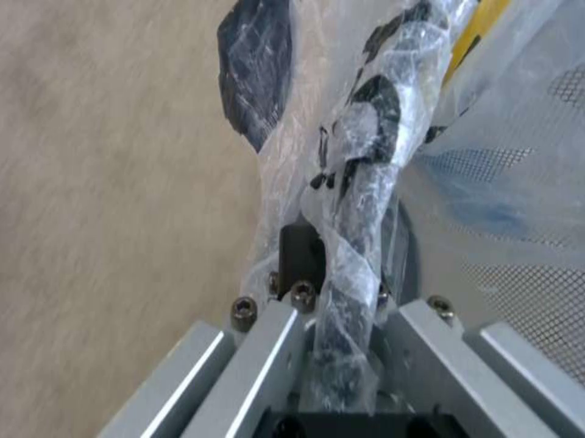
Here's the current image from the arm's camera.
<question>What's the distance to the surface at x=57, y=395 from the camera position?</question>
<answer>375 millimeters, roughly.</answer>
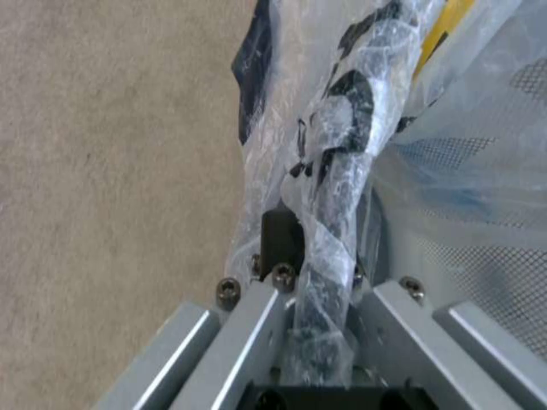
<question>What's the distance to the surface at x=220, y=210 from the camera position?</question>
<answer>487 millimeters, roughly.</answer>
